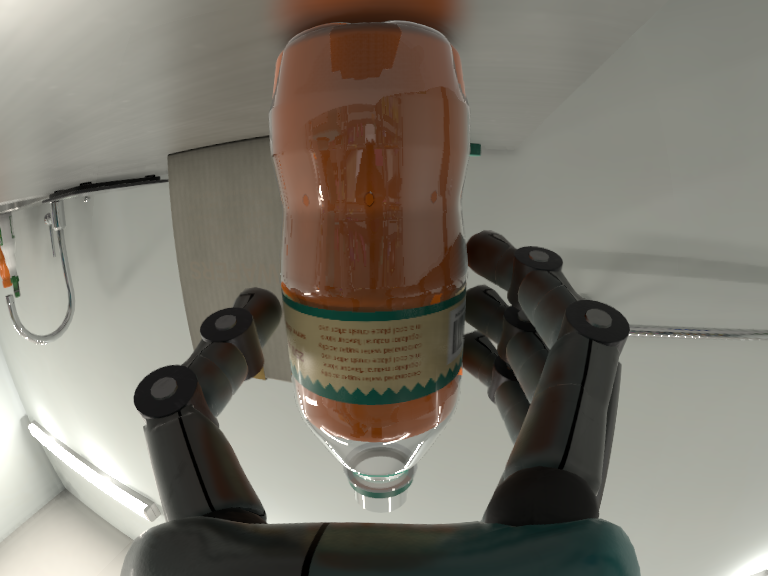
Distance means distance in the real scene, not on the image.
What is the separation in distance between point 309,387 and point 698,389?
71.8cm

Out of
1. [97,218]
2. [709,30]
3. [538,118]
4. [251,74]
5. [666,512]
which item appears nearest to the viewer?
[251,74]

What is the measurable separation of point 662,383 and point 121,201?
1.164 meters

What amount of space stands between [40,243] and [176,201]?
1.095 metres

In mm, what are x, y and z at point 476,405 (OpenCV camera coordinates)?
(159, 202, 611)

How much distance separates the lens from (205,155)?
30.4cm

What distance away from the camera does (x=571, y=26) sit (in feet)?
0.226

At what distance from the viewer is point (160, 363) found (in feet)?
2.670

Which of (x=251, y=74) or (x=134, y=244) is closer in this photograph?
(x=251, y=74)

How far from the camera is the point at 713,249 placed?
42.7 cm

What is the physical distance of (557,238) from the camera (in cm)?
50.0

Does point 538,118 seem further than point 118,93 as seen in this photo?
Yes

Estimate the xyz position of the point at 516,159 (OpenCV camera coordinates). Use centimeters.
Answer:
(18.6, -18.1, 48.4)

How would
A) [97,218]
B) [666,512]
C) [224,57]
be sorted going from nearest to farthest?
[224,57] → [666,512] → [97,218]

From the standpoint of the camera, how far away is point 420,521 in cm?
73.5

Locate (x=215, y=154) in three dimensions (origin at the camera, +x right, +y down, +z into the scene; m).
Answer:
(-0.152, -0.121, 0.301)

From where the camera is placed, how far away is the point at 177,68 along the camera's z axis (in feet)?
0.300

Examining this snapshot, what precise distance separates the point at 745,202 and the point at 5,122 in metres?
0.786

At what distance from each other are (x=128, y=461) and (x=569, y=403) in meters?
1.550

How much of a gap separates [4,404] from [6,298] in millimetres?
1681

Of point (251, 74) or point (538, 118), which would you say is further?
point (538, 118)

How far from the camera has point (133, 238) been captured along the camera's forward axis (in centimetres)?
72.3

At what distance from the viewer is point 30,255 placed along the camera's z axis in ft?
3.030
